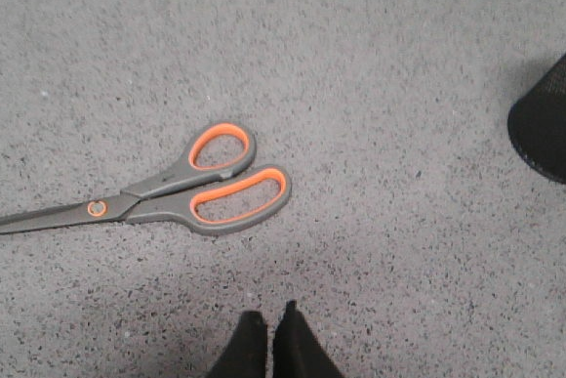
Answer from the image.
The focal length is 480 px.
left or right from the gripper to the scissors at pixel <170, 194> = Left.
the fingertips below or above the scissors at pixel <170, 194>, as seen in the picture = Below.
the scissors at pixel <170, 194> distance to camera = 30.5cm.
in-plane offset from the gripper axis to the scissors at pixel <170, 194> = Left: 6.3cm and down: 2.7cm.
